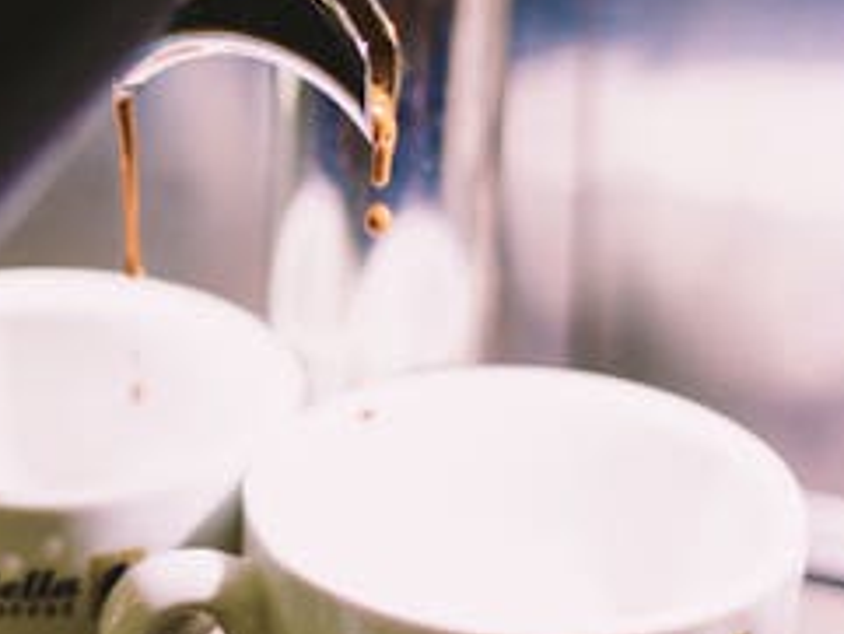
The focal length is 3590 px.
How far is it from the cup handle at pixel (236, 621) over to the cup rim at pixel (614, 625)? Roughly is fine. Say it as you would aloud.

Seven centimetres

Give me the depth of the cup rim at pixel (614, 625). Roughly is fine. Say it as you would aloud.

Fifty-five centimetres

